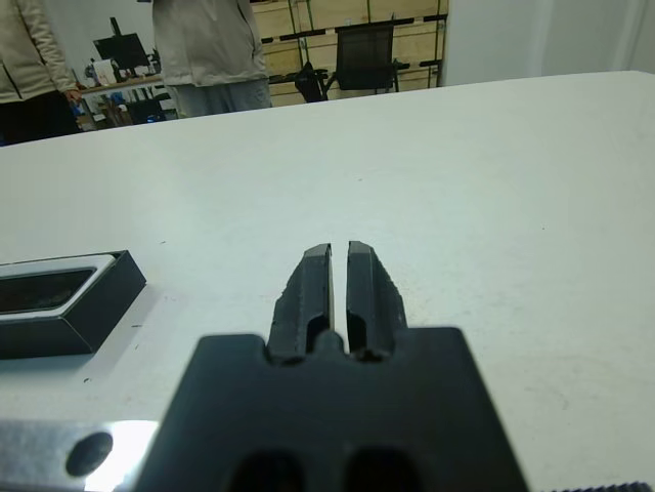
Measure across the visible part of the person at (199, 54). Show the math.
Actual size ≈ 39.0 cm
Edges: (160, 60), (261, 47)
Size in the image = sqrt((261 - 160)^2 + (60 - 47)^2) = 102 px
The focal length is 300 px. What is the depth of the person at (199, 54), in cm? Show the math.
Distance from the camera = focal length * actual size / size in the image = 300 * 39.0 / 102 = 114.7 cm
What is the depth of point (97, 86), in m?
2.70
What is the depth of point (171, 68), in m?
1.14
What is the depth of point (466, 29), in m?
2.10
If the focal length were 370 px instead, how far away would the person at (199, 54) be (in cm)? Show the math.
Distance from the camera = focal length * actual size / size in the image = 370 * 39.0 / 102 = 141.5 cm
